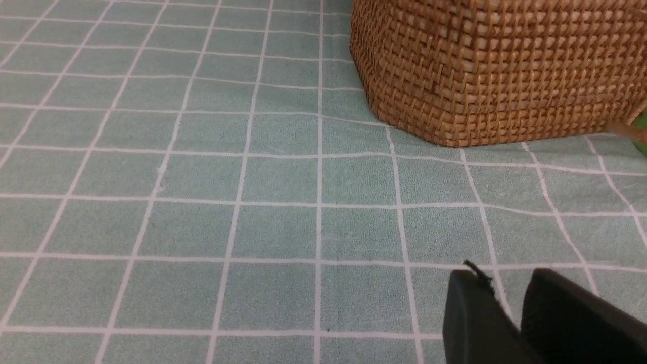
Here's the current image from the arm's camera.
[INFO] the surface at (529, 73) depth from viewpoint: 11.0 inches
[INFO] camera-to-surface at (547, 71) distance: 11.1 inches
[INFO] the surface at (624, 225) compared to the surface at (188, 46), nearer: The surface at (624, 225)
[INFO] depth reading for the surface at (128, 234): 9.8 inches
